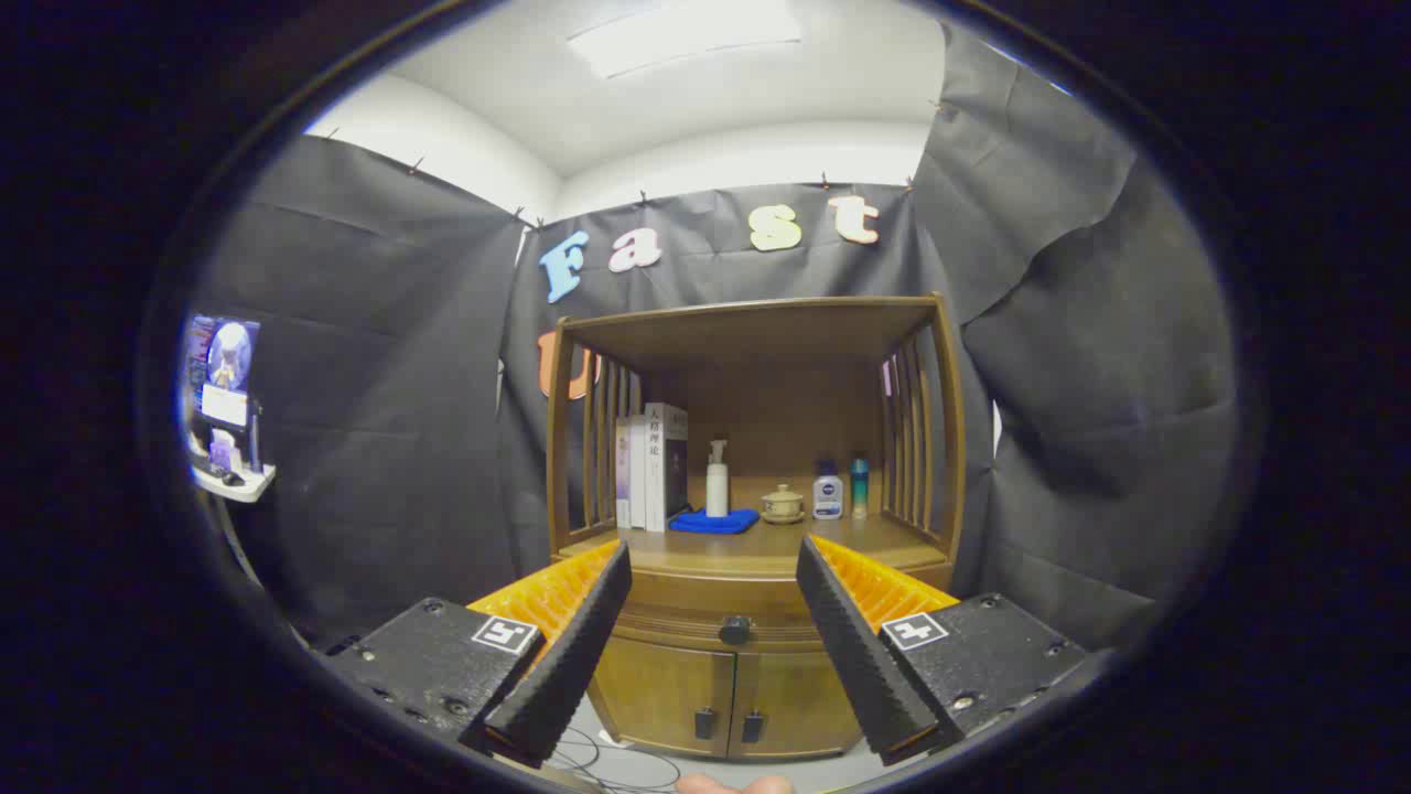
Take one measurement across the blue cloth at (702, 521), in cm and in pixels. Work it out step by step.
Real size ≈ 15.5 cm
Endpoints: (671, 522), (756, 520)
Size in the image = sqrt((756 - 671)^2 + (522 - 520)^2) = 85 px
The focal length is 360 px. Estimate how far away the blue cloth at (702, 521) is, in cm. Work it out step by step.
Depth = focal length * real size / size in the image = 360 * 15.5 / 85 = 65.6 cm
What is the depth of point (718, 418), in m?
0.765
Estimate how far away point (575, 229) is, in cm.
135.0
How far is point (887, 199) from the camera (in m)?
1.208
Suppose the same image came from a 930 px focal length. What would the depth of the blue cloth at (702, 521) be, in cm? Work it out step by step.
Depth = focal length * real size / size in the image = 930 * 15.5 / 85 = 169.6 cm
